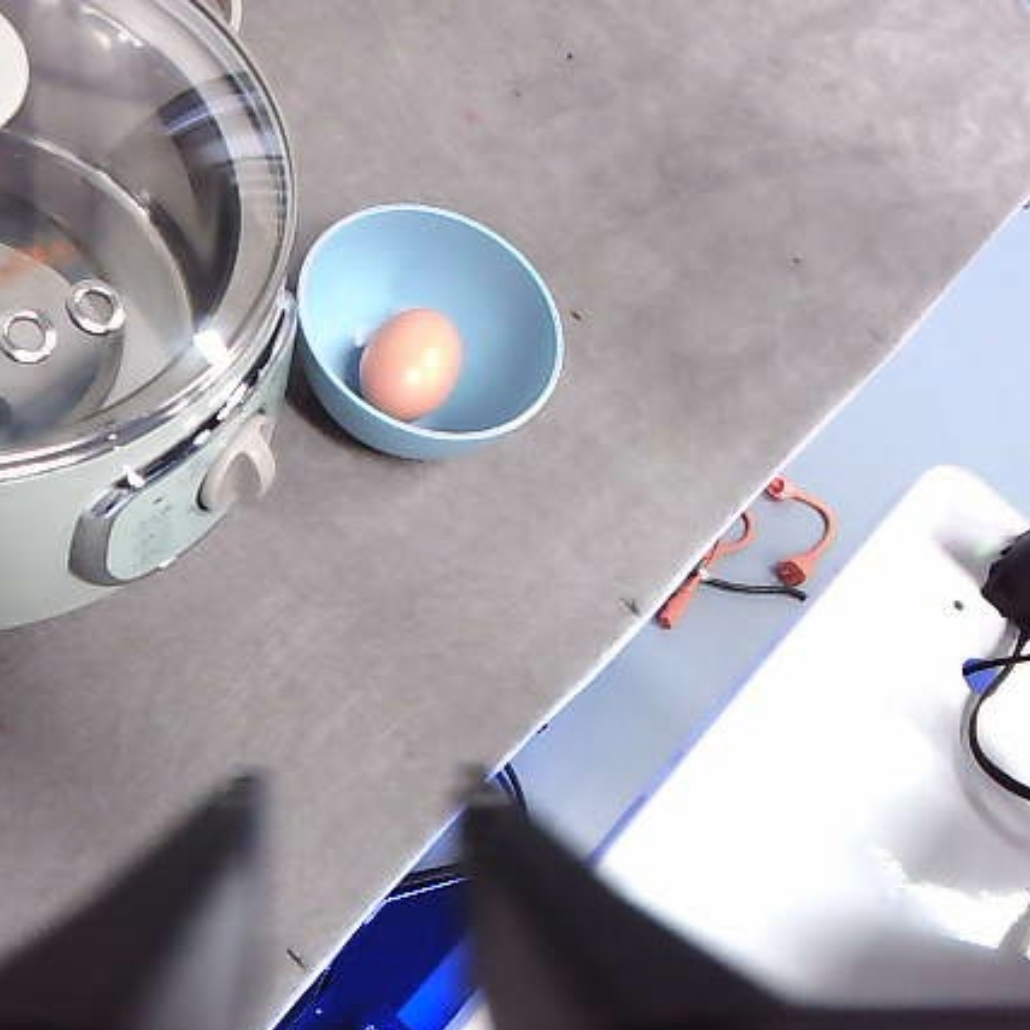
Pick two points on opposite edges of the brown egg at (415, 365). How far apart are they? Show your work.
True size ≈ 4.6 cm
Opposite edges: (360, 365), (461, 365)
Size in the image = 461 − 360 = 101 px
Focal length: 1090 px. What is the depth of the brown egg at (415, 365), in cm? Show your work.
Distance = focal length × true size ÷ size in the image = 1090 × 4.6 ÷ 101 = 49.6 cm
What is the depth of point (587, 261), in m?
0.573
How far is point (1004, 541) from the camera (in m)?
0.617
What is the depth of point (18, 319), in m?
0.424
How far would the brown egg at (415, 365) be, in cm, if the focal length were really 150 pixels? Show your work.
Distance = focal length × true size ÷ size in the image = 150 × 4.6 ÷ 101 = 6.8 cm
